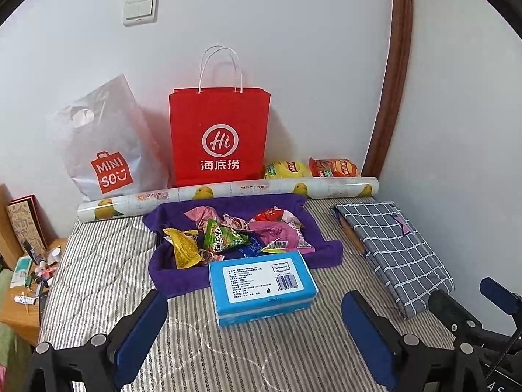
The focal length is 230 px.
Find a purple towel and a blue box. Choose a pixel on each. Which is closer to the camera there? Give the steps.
Purple towel: pixel (329, 252), depth ≈ 42.8 cm
Blue box: pixel (260, 287), depth ≈ 32.6 cm
Compare the depths: 32.6 < 42.8
Answer: blue box
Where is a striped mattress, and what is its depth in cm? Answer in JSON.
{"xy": [222, 379], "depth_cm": 26.5}
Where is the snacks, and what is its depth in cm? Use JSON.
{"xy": [233, 237], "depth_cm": 42.4}
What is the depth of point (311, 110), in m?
0.62
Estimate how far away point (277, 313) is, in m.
0.35
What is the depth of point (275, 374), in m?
0.28
